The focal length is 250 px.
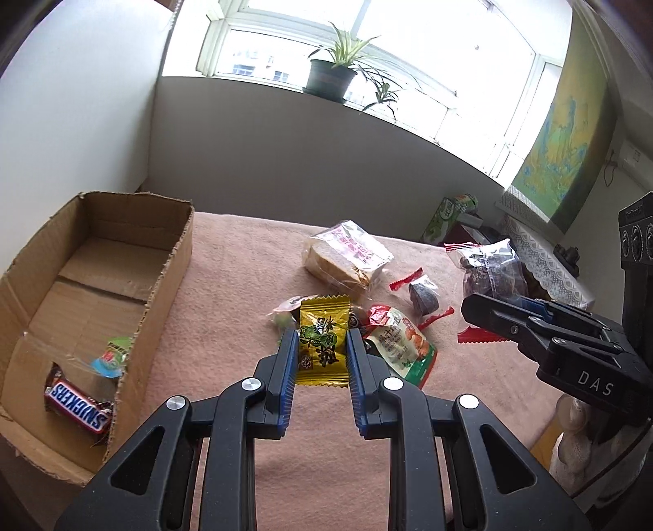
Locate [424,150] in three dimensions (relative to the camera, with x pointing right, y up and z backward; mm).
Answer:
(372, 440, -786)

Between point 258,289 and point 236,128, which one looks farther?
point 236,128

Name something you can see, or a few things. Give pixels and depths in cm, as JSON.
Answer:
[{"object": "cardboard box", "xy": [172, 262], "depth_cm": 16.4}, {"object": "small red-ended dark candy", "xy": [423, 296], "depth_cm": 29.2}, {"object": "small jelly cup", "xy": [288, 311], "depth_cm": 23.0}, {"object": "pink cloth", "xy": [245, 286], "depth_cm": 25.3}, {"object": "potted plant", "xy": [331, 76], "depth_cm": 56.3}, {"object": "bagged bread slice", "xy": [347, 257], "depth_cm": 28.2}]

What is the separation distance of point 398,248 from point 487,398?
0.940ft

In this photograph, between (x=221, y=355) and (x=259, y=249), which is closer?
(x=221, y=355)

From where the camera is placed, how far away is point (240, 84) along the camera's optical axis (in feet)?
1.697

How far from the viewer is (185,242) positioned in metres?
0.198

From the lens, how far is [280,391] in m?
0.072

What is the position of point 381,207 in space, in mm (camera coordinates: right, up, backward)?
(228, 245, -918)

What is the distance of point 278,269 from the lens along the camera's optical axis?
28.9 cm

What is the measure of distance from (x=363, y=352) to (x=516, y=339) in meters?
0.081

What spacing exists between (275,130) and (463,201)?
76.8cm

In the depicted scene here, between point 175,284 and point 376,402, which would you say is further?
point 175,284

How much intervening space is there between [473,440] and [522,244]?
141.9 centimetres

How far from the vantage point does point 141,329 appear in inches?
4.71

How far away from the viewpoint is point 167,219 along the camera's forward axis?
0.228 metres

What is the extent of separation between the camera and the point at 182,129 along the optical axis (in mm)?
549

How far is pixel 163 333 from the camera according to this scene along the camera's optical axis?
18.0cm
